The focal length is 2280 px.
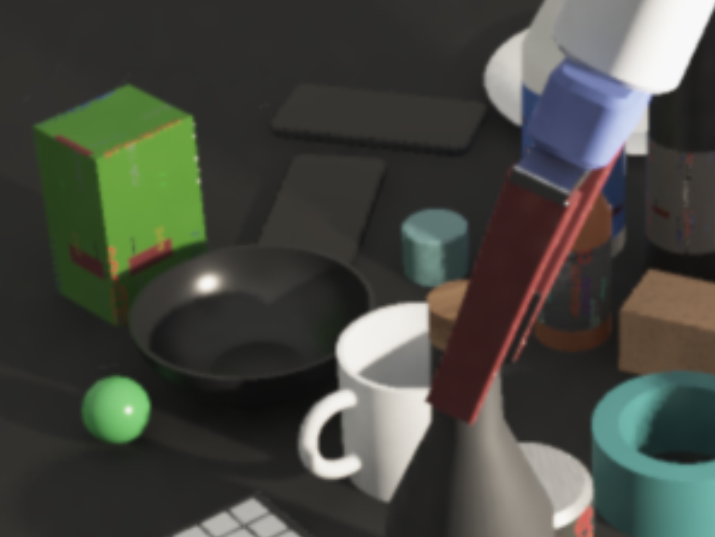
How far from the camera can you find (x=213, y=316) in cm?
147.9

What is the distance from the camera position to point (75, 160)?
4.760 feet

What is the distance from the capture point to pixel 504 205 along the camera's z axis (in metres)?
0.77

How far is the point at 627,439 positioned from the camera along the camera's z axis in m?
1.33

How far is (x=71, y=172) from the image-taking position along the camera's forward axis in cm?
146.1

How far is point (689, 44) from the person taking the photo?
0.79 meters

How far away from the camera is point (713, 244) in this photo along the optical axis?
1.46m
